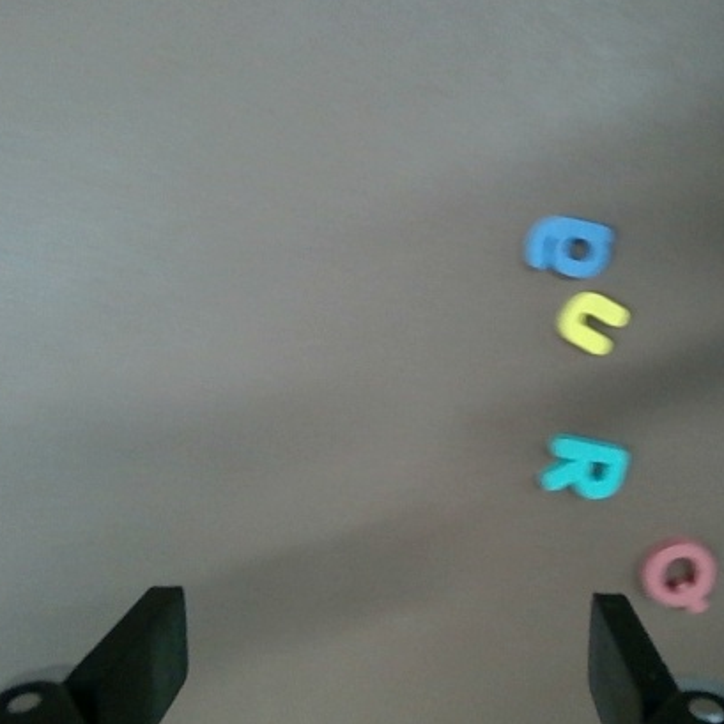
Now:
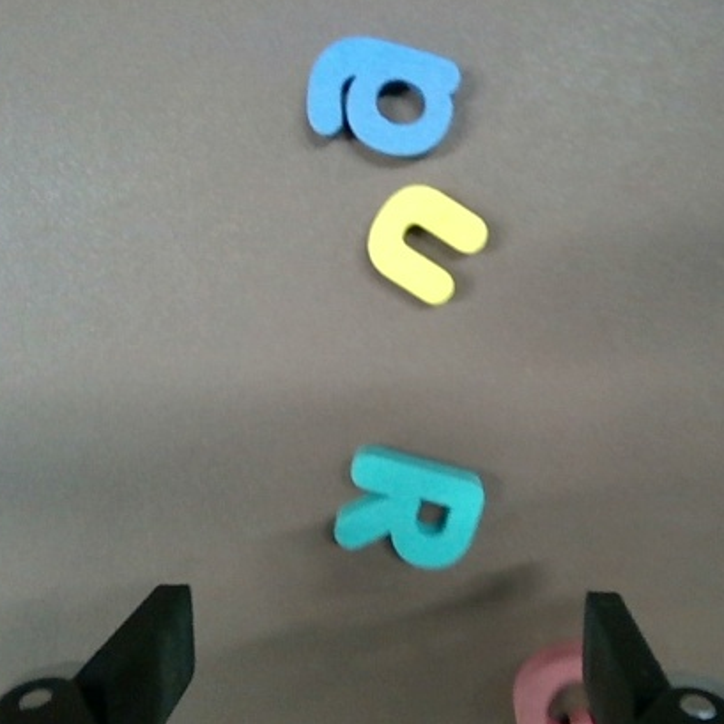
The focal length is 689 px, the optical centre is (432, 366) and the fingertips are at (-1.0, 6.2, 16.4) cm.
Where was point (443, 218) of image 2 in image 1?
[604, 309]
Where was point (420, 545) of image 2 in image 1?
[590, 486]
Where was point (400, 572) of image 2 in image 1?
[579, 501]
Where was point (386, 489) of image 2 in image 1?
[571, 456]
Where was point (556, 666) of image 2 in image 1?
[667, 551]
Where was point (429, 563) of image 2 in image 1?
[596, 496]
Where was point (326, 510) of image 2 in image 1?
[533, 469]
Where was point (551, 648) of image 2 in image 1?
[665, 542]
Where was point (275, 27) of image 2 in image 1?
[505, 209]
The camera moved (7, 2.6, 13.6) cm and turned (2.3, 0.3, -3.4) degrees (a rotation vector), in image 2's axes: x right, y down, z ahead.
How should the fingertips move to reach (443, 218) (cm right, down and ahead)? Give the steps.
Match in image 1: (604, 309)
Lens distortion: small
Corrected for the turn = (604, 309) rotated by (-2.3, -0.3, 3.4) degrees = (602, 347)
Disparity in x = 602 - 443 = 159 px
Pixels from centre = 602 - 432 = 170 px
Depth = (focal length · move right - pixels from centre · move ahead) / disparity = (689 · 7 - 170 · 13.6) / 159 = (4823 - 2312) / 159 = 2511 / 159 = 15.8 cm
Right of the camera = (x - centre x) · depth / focal length = (443 - 432) · 15.8 / 689 = 0.3 cm
Down from the camera = (y - centre y) · depth / focal length = (218 - 366) · 15.8 / 689 = -3.4 cm
Offset = (right, down, depth) - fingertips = (0.3, -3.4, 15.8) - (-1.0, 6.2, 16.4) = (1.3, -9.6, -0.6) cm
Between the fingers? no
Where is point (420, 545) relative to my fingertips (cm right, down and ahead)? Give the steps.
Match in image 1: (590, 486)
Lens distortion: small
Corrected for the turn = (590, 486) rotated by (-2.3, -0.3, 3.4) degrees = (579, 524)
Disparity in x = 579 - 420 = 159 px
Pixels from centre = 579 - 432 = 147 px
Depth = (focal length · move right - pixels from centre · move ahead) / disparity = (689 · 7 - 147 · 13.6) / 159 = (4823 - 1999.2) / 159 = 2823.8 / 159 = 17.8 cm
Right of the camera = (x - centre x) · depth / focal length = (420 - 432) · 17.8 / 689 = -0.3 cm
Down from the camera = (y - centre y) · depth / focal length = (545 - 366) · 17.8 / 689 = 4.6 cm
Offset = (right, down, depth) - fingertips = (-0.3, 4.6, 17.8) - (-1.0, 6.2, 16.4) = (0.7, -1.6, 1.4) cm
Between the fingers? maybe
